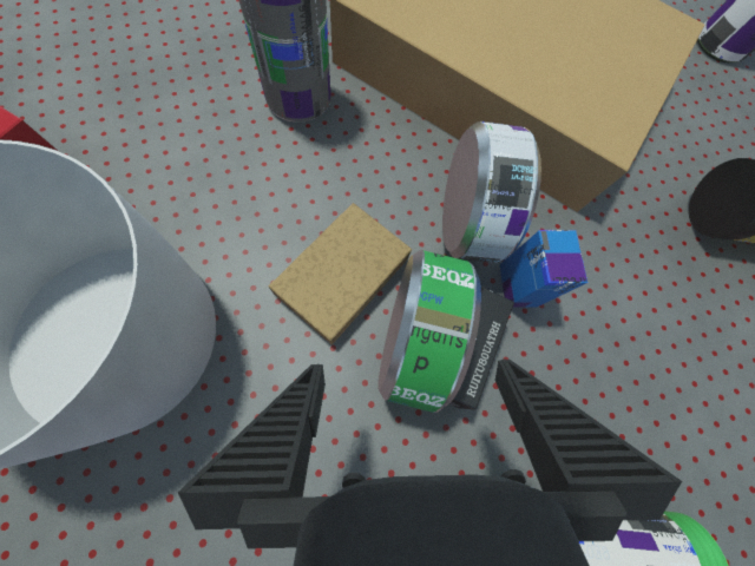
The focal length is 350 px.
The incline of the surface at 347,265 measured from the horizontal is 0°.
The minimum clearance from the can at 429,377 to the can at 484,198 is 0.010 m.
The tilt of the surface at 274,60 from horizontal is 90°.
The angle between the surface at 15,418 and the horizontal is 85°.
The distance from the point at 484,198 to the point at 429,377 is 0.099 m.
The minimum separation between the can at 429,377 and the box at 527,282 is 0.042 m.
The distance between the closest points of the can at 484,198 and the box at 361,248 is 0.024 m.
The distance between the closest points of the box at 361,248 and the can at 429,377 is 0.009 m.
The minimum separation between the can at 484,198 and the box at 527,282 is 0.009 m.
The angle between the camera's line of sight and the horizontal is 71°.
